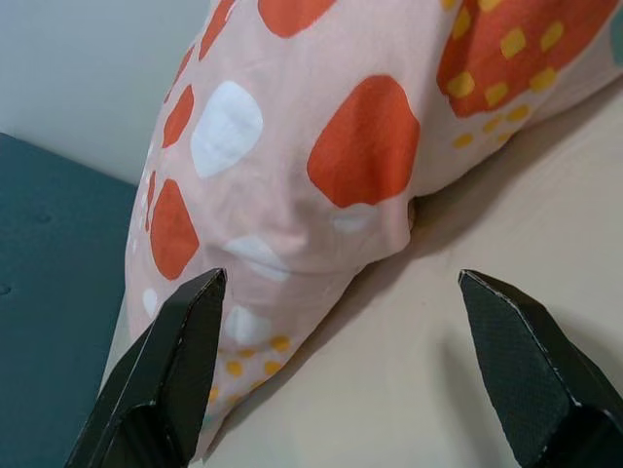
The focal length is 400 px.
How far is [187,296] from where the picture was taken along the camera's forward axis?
8.8 centimetres

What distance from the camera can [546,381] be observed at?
0.239ft

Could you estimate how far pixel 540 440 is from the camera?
0.07m

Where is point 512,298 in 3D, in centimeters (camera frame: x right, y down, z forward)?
(4.5, 1.6, 8.8)

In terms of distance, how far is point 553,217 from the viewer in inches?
5.91

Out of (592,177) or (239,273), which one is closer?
(592,177)

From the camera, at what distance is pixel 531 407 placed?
0.08 meters

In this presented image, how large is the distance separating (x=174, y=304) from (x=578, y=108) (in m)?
0.17

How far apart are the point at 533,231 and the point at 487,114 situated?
0.160ft

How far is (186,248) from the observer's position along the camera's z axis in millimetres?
215

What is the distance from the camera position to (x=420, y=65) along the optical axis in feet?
0.42

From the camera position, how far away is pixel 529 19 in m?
0.13

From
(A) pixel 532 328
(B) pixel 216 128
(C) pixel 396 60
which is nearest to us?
(A) pixel 532 328

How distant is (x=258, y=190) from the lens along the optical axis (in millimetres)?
164

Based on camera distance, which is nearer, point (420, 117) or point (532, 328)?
point (532, 328)

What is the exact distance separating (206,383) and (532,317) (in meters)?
0.07

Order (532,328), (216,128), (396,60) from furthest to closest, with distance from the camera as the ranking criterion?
(216,128)
(396,60)
(532,328)

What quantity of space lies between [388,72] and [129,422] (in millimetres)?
122

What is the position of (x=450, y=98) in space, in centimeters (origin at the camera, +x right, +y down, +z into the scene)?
(4.9, -4.5, 14.0)

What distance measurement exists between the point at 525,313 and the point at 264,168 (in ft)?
0.35

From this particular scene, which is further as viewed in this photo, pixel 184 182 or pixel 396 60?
pixel 184 182

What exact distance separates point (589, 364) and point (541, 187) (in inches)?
4.11

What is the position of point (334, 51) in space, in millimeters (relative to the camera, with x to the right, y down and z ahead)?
(8, -61, 138)
